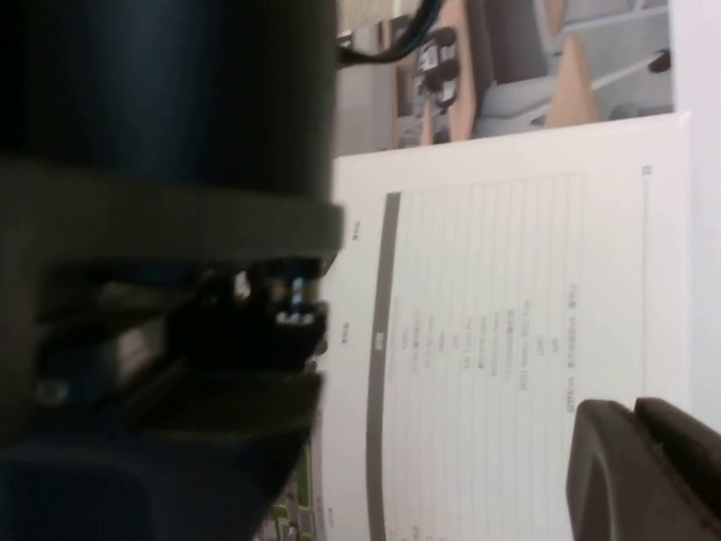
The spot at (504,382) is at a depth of 10 in.
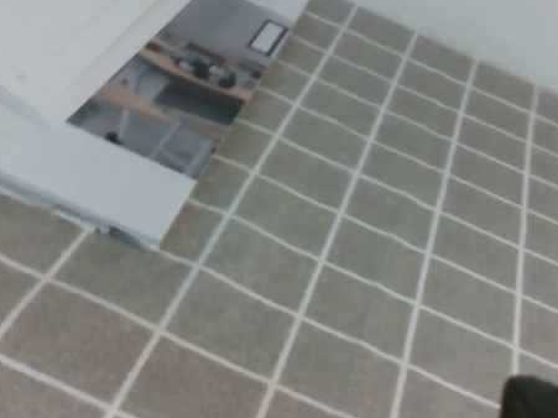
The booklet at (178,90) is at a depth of 16 in.
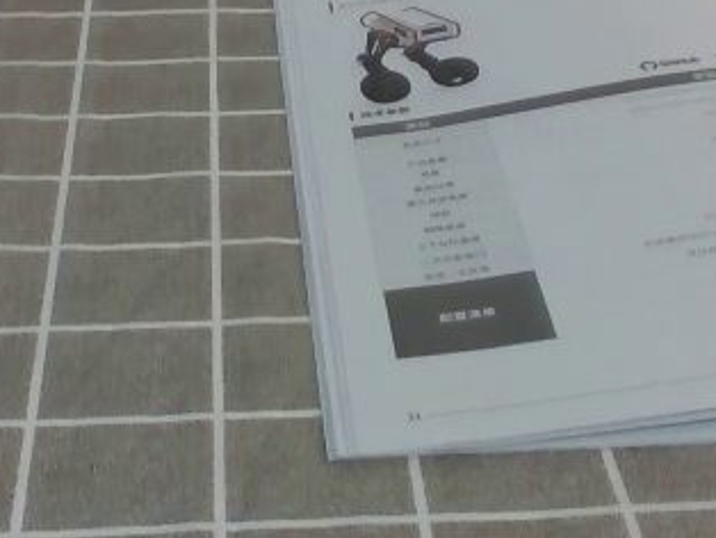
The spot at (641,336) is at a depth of 15 in.
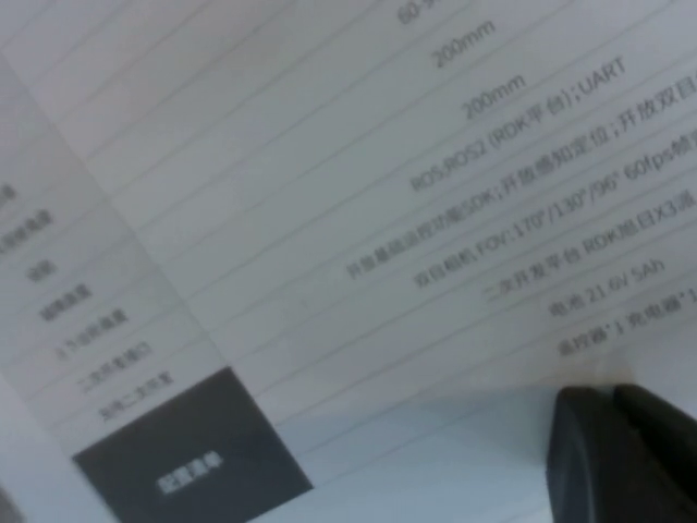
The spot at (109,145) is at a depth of 4 in.
